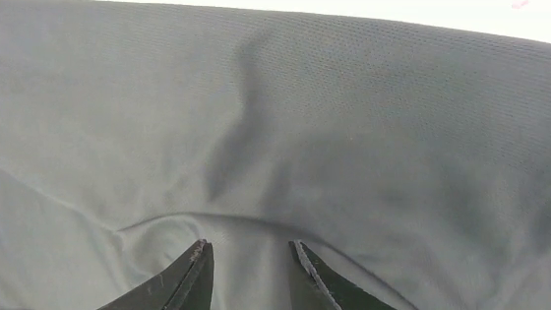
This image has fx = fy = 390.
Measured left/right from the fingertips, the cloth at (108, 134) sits 8 cm left.
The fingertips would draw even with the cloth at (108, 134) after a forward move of 8 cm.
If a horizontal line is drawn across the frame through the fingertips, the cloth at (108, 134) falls above it.
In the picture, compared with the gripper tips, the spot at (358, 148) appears higher.
